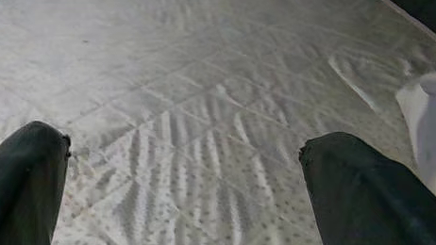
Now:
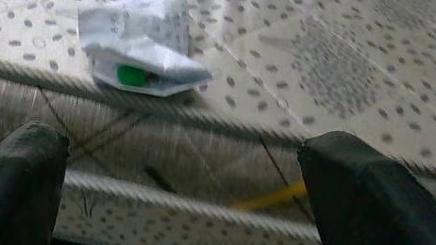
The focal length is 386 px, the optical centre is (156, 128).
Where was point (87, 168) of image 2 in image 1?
out of view
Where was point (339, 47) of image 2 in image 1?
out of view
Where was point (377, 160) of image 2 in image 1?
on the gripper
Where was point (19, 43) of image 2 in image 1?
out of view
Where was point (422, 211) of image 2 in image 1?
on the gripper
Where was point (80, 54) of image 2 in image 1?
out of view
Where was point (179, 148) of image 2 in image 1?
out of view
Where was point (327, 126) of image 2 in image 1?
out of view
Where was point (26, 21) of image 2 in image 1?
out of view
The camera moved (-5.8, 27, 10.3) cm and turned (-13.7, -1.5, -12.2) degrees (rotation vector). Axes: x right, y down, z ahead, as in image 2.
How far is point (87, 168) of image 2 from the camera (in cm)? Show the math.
Match in image 1: out of view, so can't triangulate
Estimated depth ≈ 26.8 cm
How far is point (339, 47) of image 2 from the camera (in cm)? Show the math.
Match in image 1: out of view, so can't triangulate
Estimated depth ≈ 31.0 cm
